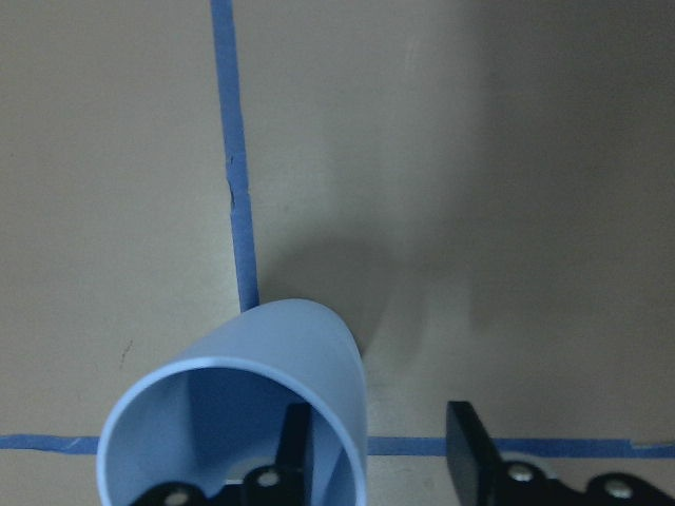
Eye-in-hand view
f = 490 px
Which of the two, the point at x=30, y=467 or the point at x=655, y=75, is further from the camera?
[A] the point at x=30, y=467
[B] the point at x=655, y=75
[A]
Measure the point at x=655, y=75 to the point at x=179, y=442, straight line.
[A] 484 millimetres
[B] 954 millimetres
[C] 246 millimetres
[C]
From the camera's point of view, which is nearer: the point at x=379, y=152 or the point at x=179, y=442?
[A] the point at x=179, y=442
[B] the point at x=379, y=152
[A]
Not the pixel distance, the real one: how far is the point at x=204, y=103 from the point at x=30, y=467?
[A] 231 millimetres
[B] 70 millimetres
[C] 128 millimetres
[A]
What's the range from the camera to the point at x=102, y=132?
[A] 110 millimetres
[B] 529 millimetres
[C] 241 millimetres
[C]
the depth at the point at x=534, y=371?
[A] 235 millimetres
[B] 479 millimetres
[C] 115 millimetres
[A]
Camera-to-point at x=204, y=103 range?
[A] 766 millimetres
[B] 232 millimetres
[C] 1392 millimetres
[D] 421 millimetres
[B]
